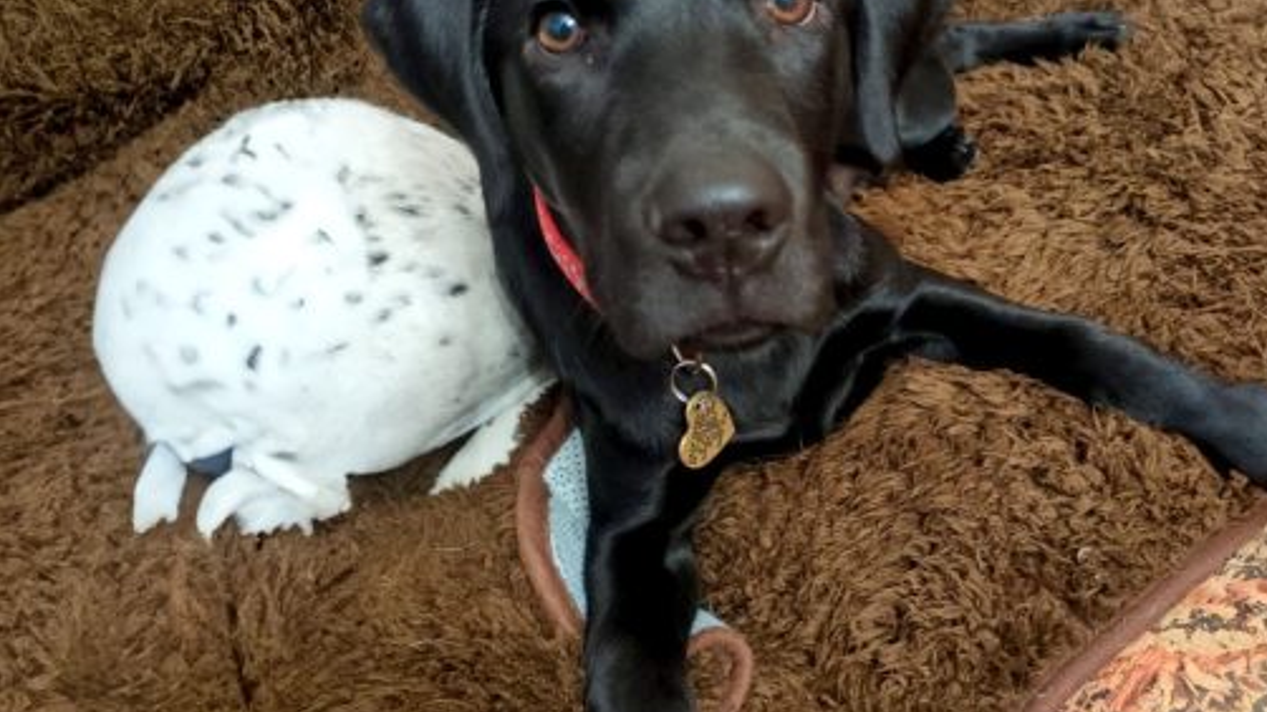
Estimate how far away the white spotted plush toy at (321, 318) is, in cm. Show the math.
Edge pixels: (103, 377), (552, 377)
True size ≈ 16.0 cm
Apparent size = 552 − 103 = 449 px
Focal length ≈ 1420 px
Depth = focal length × true size / apparent size = 1420 × 16.0 / 449 = 50.6 cm
